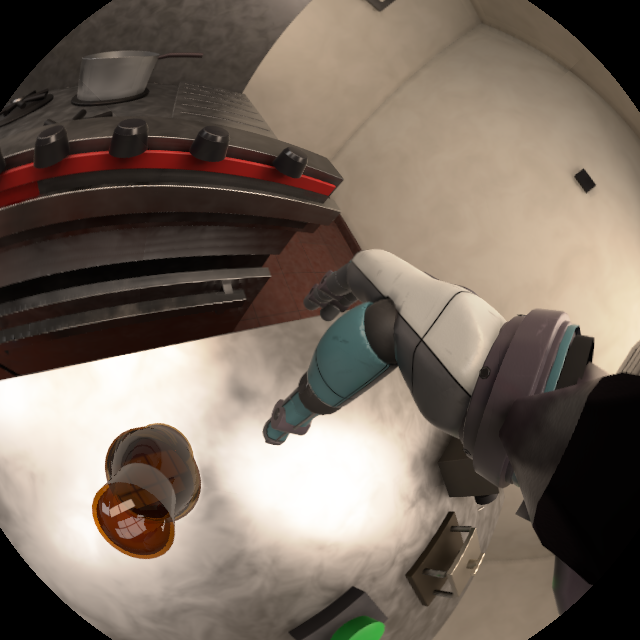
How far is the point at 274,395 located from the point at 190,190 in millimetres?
307

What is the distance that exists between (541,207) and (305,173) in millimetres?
1788

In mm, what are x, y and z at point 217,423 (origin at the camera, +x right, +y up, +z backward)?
(-114, -115, -220)

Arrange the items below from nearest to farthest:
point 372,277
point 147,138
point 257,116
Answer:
point 372,277
point 147,138
point 257,116

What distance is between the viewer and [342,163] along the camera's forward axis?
84.63 inches

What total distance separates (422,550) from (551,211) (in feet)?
6.476

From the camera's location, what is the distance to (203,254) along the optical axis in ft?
1.441

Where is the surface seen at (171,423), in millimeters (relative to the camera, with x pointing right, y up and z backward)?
(-156, -109, -190)

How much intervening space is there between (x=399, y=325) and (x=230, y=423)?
0.742 feet

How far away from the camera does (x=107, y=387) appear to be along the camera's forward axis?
16.0 cm

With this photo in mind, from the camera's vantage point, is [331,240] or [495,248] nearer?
[495,248]

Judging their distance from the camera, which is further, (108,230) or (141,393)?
(108,230)

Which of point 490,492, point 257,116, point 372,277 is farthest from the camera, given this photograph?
point 257,116

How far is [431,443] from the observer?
0.411 meters

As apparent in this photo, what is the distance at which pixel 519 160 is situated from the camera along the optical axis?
0.939 meters

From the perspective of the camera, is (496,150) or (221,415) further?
(496,150)

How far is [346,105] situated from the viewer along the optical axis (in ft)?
5.103

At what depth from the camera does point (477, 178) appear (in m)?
1.245

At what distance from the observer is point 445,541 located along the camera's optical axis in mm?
281

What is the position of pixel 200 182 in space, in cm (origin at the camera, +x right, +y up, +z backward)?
(-17.3, 19.9, -25.9)

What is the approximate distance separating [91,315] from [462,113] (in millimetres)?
2542

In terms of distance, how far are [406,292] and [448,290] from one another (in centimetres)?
1.9

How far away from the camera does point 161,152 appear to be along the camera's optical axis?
0.569 ft
